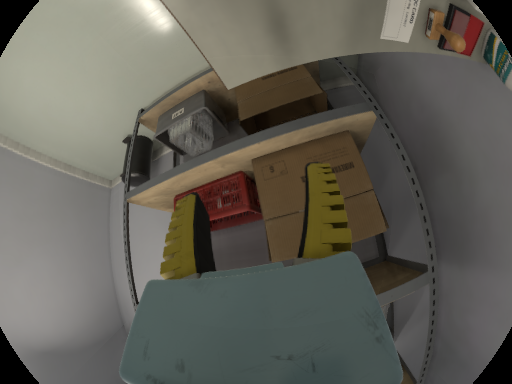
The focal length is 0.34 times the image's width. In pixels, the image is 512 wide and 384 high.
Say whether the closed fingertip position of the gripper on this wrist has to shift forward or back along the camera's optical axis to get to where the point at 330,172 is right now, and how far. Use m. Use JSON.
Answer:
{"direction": "back", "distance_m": 0.031}

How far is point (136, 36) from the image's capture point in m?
0.47

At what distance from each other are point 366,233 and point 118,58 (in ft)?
4.48

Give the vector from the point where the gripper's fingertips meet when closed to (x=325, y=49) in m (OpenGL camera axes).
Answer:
(0.102, 0.206, -0.037)

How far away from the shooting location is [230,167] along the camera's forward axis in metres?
0.66

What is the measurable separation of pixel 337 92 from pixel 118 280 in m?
2.59

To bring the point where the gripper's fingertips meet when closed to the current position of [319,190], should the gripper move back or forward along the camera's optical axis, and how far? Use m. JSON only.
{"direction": "back", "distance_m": 0.046}

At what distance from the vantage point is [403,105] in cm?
61.3

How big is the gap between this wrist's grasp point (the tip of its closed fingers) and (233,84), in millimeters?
187

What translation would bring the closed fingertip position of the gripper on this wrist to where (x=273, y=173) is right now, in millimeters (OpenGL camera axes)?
(62, 65, -449)

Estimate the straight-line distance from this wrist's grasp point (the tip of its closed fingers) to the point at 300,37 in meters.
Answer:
0.21

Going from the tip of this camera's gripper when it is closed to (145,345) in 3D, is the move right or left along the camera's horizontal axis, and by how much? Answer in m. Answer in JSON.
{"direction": "left", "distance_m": 0.031}

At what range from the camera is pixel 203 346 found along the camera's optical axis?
0.03 meters

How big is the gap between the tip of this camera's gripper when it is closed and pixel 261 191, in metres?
0.45

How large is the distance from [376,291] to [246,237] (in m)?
0.71

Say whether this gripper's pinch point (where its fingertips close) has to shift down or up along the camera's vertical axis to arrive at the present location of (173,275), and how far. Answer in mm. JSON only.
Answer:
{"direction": "down", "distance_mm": 39}

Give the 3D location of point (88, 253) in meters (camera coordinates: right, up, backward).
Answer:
(-1.715, -0.630, -1.114)

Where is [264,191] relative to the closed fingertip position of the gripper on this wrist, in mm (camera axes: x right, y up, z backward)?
(31, 4, -444)

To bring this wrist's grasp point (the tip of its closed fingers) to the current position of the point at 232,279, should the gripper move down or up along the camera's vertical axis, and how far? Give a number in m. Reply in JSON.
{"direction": "down", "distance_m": 0.025}

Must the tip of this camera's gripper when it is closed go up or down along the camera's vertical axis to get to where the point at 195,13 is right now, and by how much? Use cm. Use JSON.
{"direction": "up", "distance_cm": 19.5}
